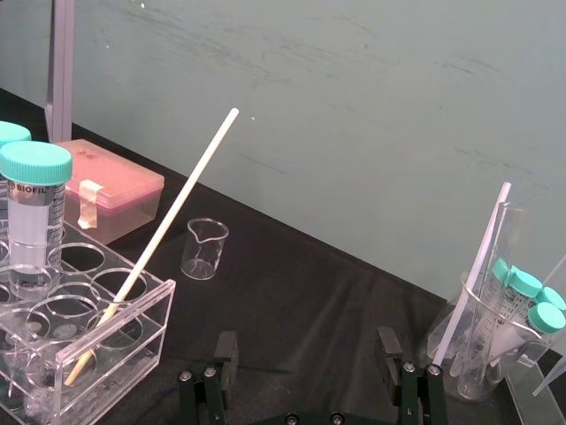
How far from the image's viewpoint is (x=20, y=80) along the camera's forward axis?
92.9cm

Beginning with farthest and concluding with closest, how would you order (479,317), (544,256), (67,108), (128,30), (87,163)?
(128,30) > (544,256) > (67,108) > (87,163) > (479,317)

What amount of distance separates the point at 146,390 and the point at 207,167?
65.6 centimetres

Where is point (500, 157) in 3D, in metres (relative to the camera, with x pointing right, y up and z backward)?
(0.389, 0.110, -0.626)

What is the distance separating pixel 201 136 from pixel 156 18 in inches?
10.52

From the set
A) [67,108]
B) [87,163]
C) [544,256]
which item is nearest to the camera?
[87,163]

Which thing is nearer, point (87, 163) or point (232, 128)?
point (87, 163)

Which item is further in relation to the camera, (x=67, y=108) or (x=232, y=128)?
(x=232, y=128)

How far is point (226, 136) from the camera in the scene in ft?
2.593

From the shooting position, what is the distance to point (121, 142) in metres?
0.893

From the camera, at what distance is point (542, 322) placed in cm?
25.8

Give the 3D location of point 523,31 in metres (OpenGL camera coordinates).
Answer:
(0.385, 0.303, -0.560)

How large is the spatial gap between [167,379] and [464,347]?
24.9 centimetres

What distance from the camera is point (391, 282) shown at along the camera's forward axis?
0.453 meters

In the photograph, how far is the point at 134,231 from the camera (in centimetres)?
37.4

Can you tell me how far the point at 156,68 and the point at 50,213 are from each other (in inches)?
27.30

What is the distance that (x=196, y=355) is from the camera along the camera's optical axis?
0.267m

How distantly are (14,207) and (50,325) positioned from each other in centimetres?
7.0

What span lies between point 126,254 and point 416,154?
1.797 feet

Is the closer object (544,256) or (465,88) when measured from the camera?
(465,88)

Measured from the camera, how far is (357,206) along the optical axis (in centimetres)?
74.2

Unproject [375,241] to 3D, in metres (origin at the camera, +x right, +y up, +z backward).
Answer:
(0.192, -0.050, -0.753)

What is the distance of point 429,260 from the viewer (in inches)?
28.68
